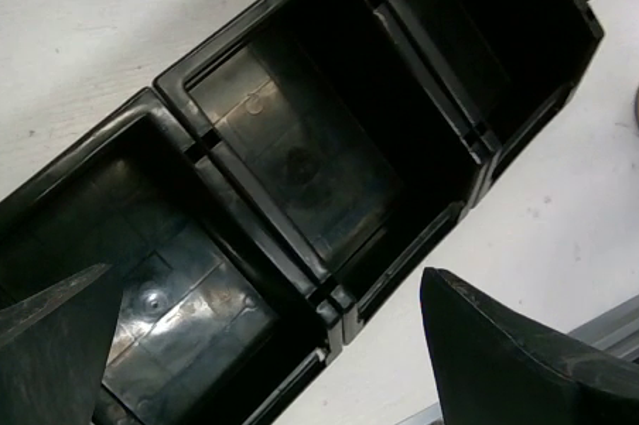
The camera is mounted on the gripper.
How far away from the fingertips is the black three-compartment plastic tray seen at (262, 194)? Use m. Roughly is fine. Leave out the unit.
Answer:
0.11
